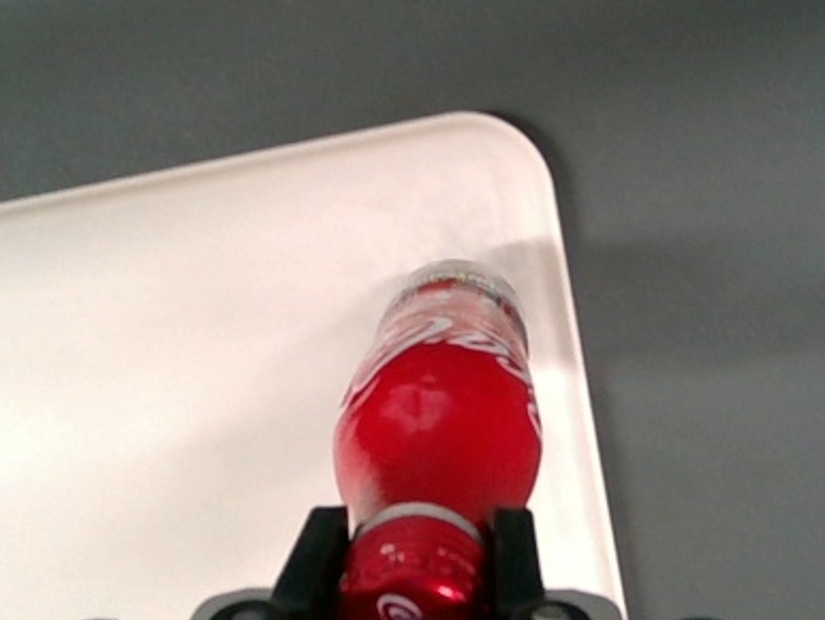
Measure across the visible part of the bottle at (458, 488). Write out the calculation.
True span ≈ 4.0 cm
Edge pixels: (337, 486), (530, 490)
Apparent span = √((530 − 337)² + (490 − 486)²) = 193 px
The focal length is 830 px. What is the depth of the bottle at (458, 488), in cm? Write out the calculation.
Distance = focal length × true span / apparent span = 830 × 4.0 / 193 = 17.2 cm
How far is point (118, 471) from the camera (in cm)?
37.4
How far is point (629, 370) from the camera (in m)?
0.346
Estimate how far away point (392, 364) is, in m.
0.189
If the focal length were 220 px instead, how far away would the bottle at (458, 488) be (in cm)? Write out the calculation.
Distance = focal length × true span / apparent span = 220 × 4.0 / 193 = 4.6 cm
